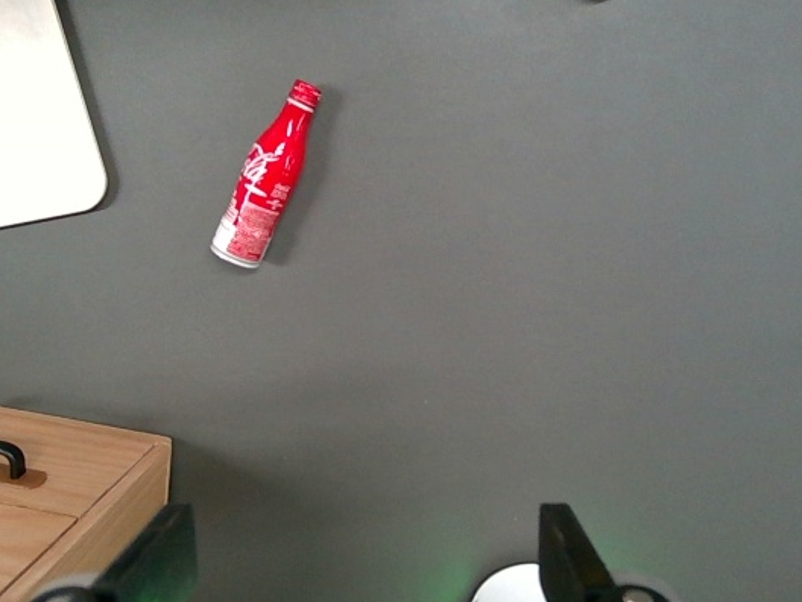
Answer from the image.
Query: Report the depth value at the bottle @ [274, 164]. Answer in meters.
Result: The depth is 0.55 meters.
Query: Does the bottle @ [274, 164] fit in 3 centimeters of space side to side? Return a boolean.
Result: false
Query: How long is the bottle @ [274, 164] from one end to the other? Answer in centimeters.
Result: Approximately 18 centimeters.
